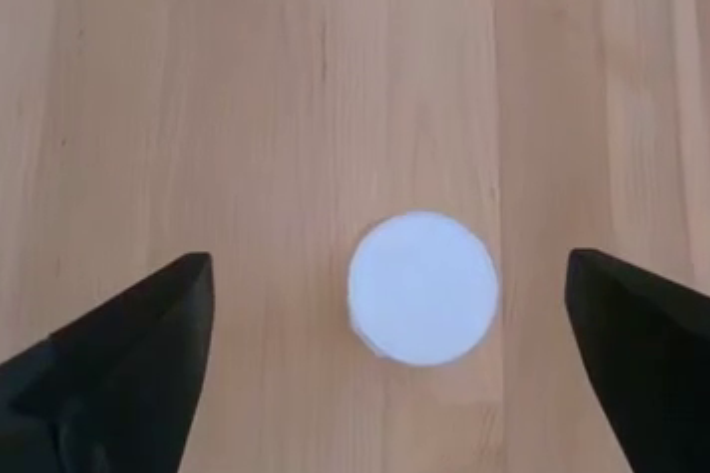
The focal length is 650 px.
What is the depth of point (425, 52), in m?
0.281
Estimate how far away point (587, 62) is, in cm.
28.4
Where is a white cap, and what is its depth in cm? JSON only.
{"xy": [419, 276], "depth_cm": 19.3}
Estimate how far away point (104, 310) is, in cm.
8.2
